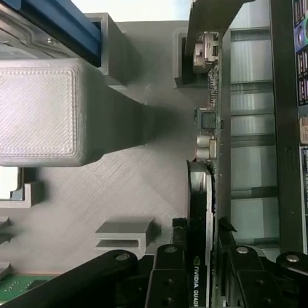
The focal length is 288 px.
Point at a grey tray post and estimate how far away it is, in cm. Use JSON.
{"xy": [32, 111], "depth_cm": 7.4}
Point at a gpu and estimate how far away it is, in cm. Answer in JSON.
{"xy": [205, 180], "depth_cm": 13.6}
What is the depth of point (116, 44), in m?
0.19
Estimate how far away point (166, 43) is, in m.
0.21
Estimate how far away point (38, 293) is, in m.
0.08
